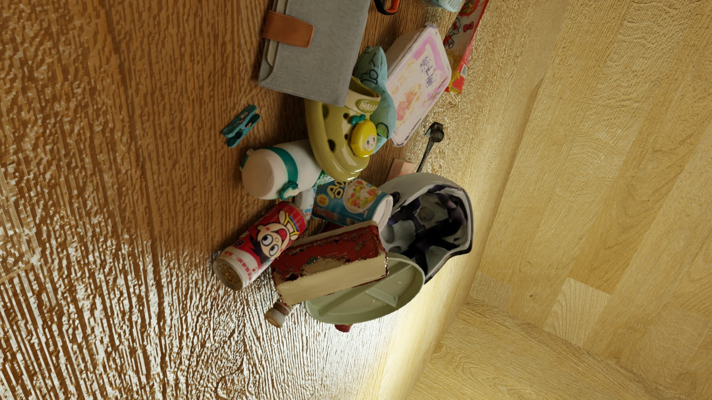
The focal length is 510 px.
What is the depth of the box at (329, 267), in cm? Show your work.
Edges: (273, 283), (384, 250)
Real size: about 17.1 cm
Apparent size = sqrt((384 - 273)^2 + (283 - 250)^2) = 116 px
Depth = focal length * real size / apparent size = 510 * 17.1 / 116 = 75.2 cm
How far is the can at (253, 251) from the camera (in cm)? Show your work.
Edges: (220, 281), (301, 210)
Real size: about 14.0 cm
Apparent size = sqrt((301 - 220)^2 + (281 - 210)^2) = 108 px
Depth = focal length * real size / apparent size = 510 * 14.0 / 108 = 66.1 cm
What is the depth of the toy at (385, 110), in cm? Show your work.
Edges: (365, 47), (384, 144)
Real size: about 13.7 cm
Apparent size = sqrt((384 - 365)^2 + (144 - 47)^2) = 99 px
Depth = focal length * real size / apparent size = 510 * 13.7 / 99 = 70.6 cm
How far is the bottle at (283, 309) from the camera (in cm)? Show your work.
Edges: (336, 224), (270, 324)
Real size: about 19.6 cm
Apparent size = sqrt((336 - 270)^2 + (324 - 224)^2) = 120 px
Depth = focal length * real size / apparent size = 510 * 19.6 / 120 = 83.3 cm
